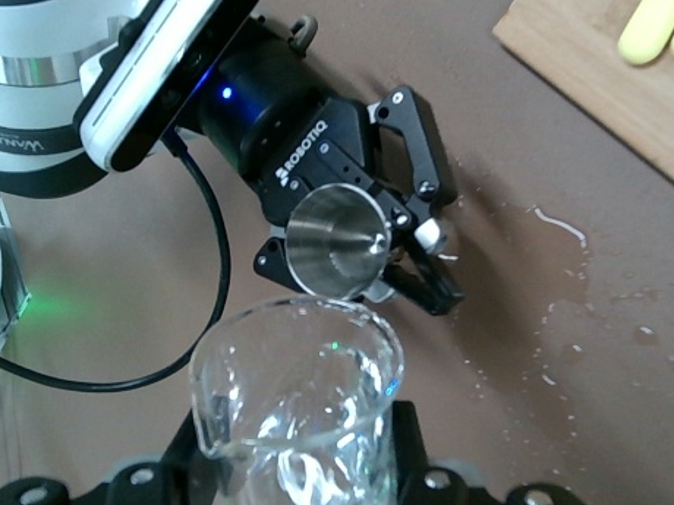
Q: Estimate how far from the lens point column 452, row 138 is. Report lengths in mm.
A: 376 mm
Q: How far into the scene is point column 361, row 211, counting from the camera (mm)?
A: 242 mm
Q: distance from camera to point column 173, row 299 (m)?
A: 0.558 m
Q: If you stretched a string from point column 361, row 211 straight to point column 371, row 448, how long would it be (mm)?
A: 123 mm
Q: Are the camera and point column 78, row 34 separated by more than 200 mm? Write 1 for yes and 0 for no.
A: 1
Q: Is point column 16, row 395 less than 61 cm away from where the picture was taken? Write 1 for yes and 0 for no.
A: 0
